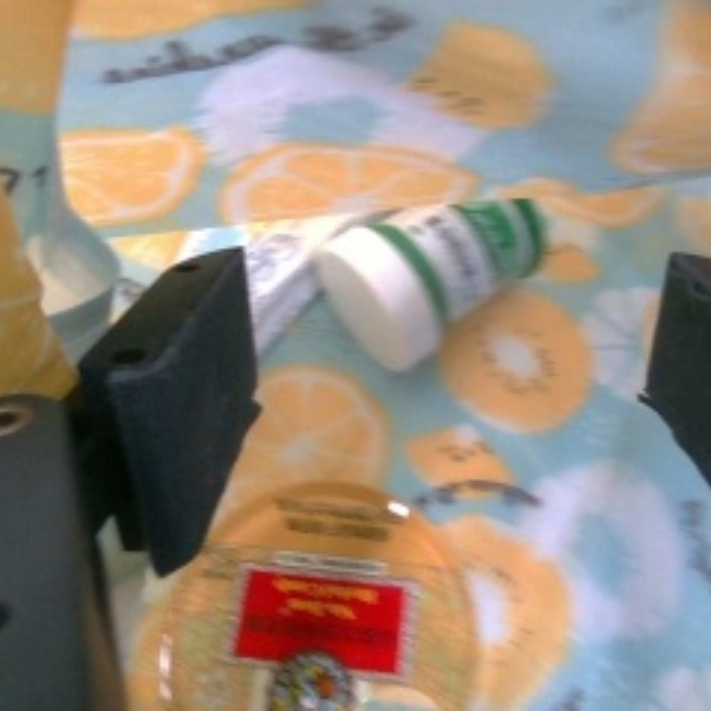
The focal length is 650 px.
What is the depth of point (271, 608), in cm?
14.3
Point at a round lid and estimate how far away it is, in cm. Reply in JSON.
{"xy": [318, 614], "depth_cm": 14.2}
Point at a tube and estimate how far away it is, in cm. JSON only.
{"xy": [436, 274], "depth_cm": 17.1}
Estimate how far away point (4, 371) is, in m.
0.081
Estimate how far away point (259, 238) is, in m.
0.204
